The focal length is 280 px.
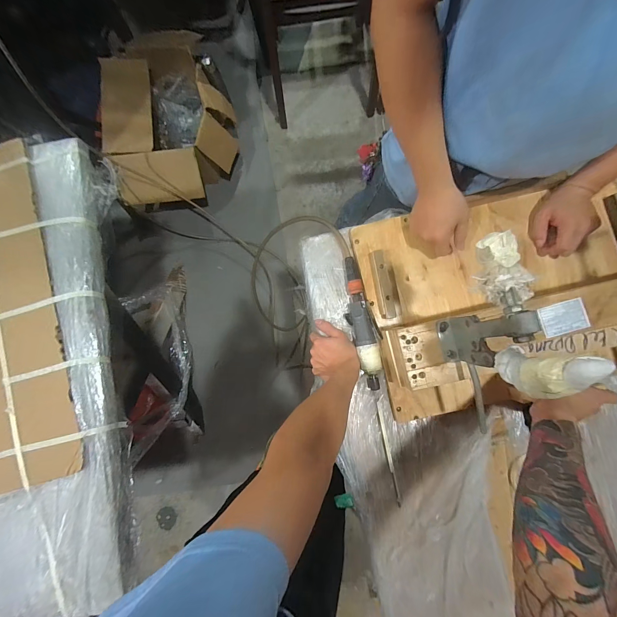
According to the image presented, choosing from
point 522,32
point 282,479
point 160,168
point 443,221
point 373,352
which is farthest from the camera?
point 160,168

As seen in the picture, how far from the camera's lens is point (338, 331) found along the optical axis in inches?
22.16

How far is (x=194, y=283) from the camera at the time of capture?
135.4cm

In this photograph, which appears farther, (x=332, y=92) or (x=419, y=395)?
(x=332, y=92)

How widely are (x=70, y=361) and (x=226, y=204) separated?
3.242 feet

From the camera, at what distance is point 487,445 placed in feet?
1.730

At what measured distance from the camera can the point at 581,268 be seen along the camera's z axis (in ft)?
1.766

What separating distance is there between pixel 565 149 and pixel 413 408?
0.472 metres

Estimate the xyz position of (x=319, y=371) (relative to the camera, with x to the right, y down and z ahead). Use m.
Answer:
(0.023, 0.126, 0.570)

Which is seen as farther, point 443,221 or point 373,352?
point 373,352

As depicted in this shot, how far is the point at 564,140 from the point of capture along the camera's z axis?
0.392 meters

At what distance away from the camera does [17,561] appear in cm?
56.7

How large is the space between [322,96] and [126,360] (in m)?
1.423

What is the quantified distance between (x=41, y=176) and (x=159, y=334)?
60.7cm

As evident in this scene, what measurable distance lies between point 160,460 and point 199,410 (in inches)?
13.45

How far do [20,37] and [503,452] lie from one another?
85.64 inches

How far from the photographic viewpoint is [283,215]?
135.9 centimetres

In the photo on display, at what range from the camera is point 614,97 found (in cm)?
33.7

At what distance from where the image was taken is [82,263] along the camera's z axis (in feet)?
1.979

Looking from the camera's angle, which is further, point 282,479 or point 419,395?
point 419,395

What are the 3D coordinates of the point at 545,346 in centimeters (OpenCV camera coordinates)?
(37.8, 6.0, 45.3)

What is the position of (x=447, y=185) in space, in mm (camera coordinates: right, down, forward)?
(213, -189, 435)

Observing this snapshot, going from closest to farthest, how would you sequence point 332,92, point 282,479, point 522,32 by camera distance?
point 282,479 → point 522,32 → point 332,92
